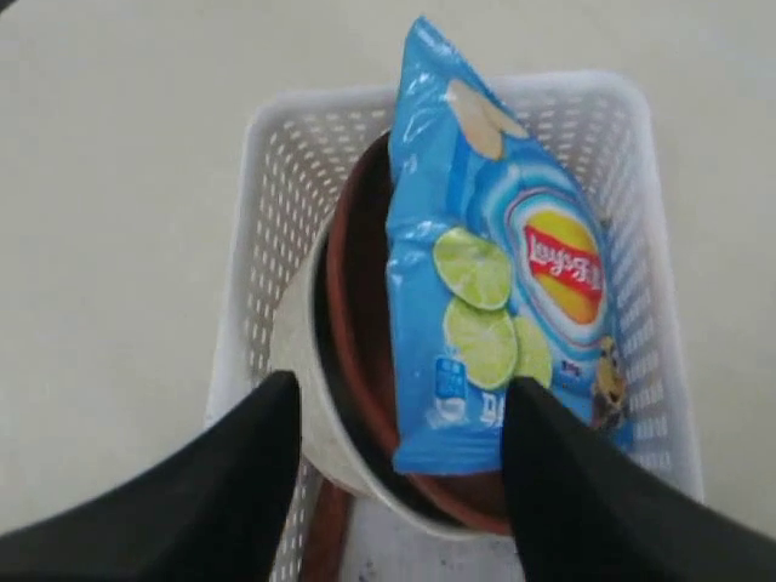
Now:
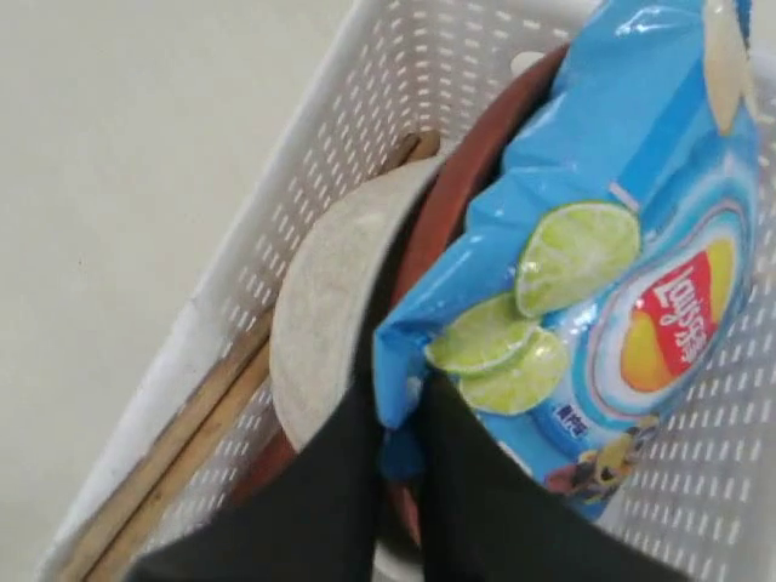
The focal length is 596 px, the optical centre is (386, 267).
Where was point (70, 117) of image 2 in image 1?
[175, 198]
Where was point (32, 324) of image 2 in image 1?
[169, 370]
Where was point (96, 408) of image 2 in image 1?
hidden
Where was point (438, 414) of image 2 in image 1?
on the gripper
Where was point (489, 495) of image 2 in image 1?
on the gripper
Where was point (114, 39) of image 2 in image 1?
[200, 129]
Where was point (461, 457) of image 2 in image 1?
on the gripper
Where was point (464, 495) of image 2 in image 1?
on the gripper
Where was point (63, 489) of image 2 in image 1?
hidden
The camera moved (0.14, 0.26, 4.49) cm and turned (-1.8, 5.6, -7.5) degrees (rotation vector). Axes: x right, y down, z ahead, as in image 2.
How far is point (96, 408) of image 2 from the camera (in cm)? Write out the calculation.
Match in image 1: hidden, so can't triangulate
Depth ≈ 23.7 cm
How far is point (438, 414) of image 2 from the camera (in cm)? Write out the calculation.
Match in image 1: it moves with the camera, so can't triangulate
Depth ≈ 9.6 cm
